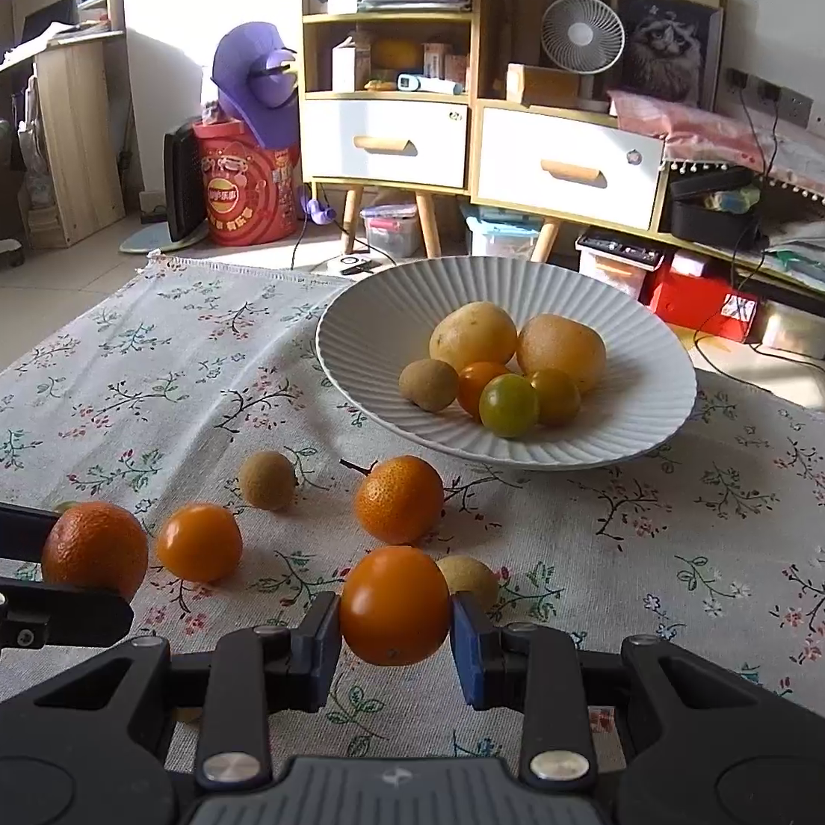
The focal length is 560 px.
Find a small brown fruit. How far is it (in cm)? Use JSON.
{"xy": [264, 478], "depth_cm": 23.9}
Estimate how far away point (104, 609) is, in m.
0.134
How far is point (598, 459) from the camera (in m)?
0.222
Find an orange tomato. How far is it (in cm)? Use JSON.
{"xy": [392, 610], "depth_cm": 13.5}
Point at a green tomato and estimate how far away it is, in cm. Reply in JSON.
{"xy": [509, 408], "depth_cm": 24.7}
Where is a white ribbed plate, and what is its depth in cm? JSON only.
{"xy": [376, 326], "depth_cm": 32.0}
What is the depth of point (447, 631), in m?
0.140
